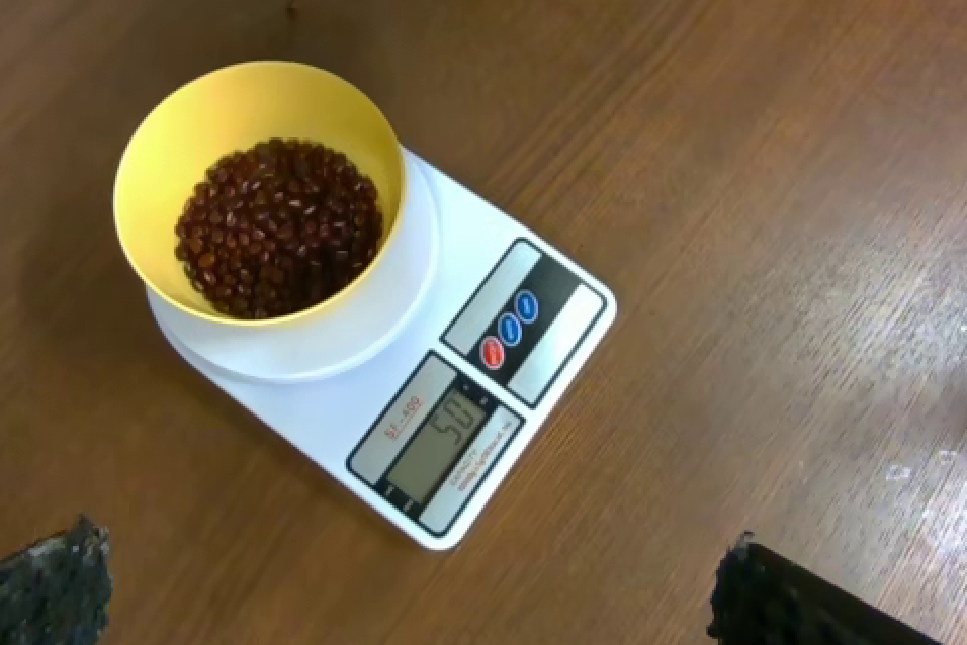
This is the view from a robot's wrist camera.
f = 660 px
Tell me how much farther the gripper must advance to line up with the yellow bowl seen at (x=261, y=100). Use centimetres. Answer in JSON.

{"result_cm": 24.5}

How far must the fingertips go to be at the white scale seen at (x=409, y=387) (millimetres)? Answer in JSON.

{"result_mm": 213}

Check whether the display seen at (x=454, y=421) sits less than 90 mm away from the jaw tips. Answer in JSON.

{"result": false}

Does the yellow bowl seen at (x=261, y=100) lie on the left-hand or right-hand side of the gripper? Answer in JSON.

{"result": "left"}

